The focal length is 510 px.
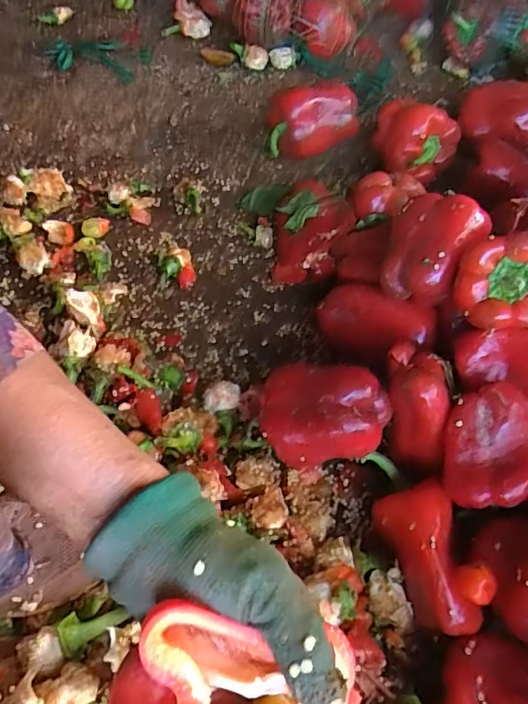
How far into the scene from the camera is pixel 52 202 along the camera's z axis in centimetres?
60.5

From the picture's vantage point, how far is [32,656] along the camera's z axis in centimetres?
35.7

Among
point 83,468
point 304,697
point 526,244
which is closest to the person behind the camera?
point 304,697

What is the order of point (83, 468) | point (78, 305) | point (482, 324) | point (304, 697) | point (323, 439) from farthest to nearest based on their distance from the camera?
point (78, 305) > point (323, 439) > point (482, 324) > point (83, 468) > point (304, 697)

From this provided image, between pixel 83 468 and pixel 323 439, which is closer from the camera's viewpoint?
pixel 83 468

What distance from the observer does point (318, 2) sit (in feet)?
1.79

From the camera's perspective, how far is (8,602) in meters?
0.38

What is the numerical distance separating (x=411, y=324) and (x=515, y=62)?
0.35 m

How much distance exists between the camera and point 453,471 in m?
0.40

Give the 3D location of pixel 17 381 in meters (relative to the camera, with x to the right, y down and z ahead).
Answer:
(-0.121, 0.014, 0.253)

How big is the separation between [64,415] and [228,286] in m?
0.35

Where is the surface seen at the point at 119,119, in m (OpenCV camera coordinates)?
(-0.182, -0.293, 0.646)

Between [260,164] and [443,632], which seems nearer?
[443,632]

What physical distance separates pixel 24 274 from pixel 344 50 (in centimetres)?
45.2

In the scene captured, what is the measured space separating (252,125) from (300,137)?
8.9cm

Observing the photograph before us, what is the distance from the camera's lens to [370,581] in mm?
418

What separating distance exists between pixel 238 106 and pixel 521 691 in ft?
2.14

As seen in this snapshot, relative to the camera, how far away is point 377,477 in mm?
480

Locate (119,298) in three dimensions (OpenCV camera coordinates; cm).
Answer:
(-16.0, -5.9, 57.0)

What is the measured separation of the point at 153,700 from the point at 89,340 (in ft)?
1.19

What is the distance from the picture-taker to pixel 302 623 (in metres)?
0.22

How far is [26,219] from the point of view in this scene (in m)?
0.58

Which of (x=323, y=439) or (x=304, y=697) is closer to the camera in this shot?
(x=304, y=697)
